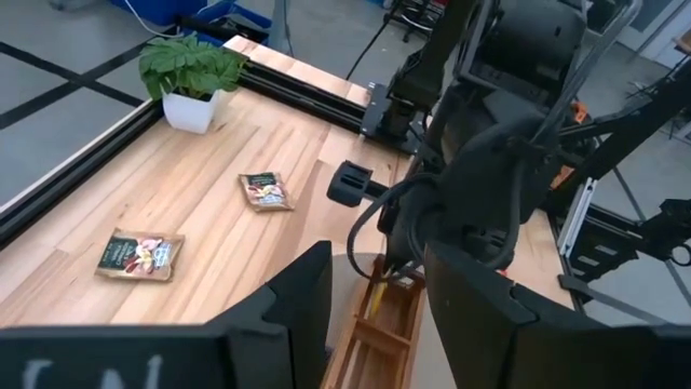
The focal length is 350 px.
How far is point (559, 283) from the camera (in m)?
0.585
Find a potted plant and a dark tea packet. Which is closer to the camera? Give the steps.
Potted plant: pixel (190, 69), depth ≈ 46.3 cm
Dark tea packet: pixel (140, 253), depth ≈ 38.6 cm
Comparison: 38.6 < 46.3
Closer: dark tea packet
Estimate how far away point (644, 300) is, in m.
1.955
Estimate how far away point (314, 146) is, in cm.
61.8
